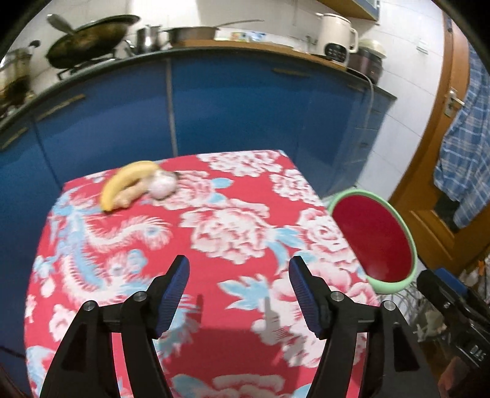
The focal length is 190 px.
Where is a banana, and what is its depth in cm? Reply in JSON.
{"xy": [122, 183], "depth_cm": 29.7}
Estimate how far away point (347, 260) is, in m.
0.24
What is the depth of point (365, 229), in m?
0.43
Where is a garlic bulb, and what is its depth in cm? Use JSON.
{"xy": [163, 185], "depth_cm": 28.9}
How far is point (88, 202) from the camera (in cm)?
28.7
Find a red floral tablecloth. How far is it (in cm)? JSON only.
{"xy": [232, 220], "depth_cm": 28.4}
